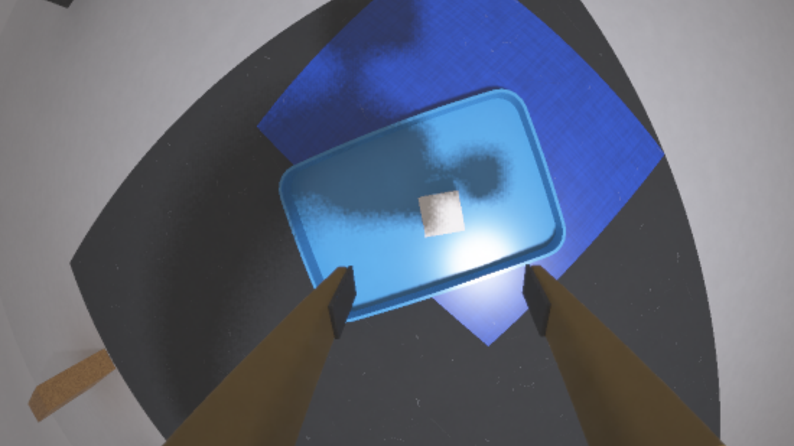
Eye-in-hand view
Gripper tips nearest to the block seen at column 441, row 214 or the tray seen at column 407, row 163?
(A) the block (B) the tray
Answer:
A
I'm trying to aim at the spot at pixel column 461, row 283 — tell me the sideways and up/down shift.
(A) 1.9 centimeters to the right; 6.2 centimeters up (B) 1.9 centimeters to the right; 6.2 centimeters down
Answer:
B
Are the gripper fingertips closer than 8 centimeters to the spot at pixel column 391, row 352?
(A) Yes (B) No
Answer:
B
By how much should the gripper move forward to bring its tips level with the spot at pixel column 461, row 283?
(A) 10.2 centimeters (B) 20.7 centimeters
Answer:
A
